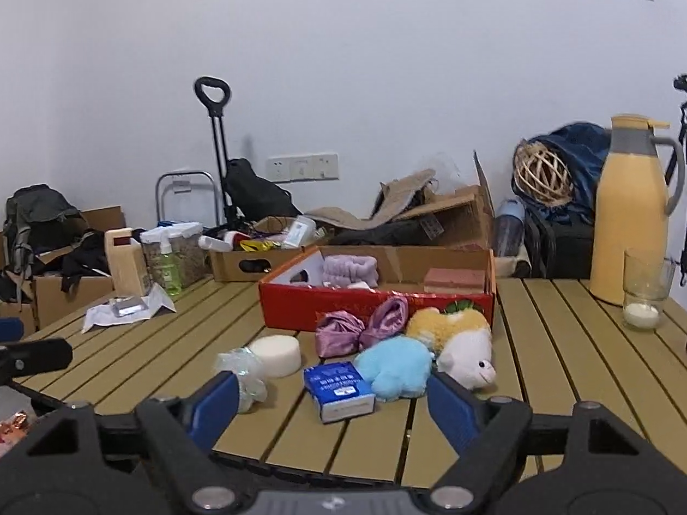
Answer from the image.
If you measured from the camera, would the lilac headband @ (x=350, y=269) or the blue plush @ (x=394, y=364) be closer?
Pretty sure it's the blue plush.
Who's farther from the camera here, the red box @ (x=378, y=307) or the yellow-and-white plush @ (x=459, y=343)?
The red box is further.
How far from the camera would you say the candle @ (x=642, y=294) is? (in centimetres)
Roughly 44.1 cm.
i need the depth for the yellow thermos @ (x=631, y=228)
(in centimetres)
Looks like 49.6 cm.
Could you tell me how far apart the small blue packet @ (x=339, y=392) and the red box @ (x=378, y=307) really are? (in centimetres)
Just about 16.5 cm.
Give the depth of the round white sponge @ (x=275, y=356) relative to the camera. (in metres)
The camera is 0.447 m from the round white sponge @ (x=275, y=356).
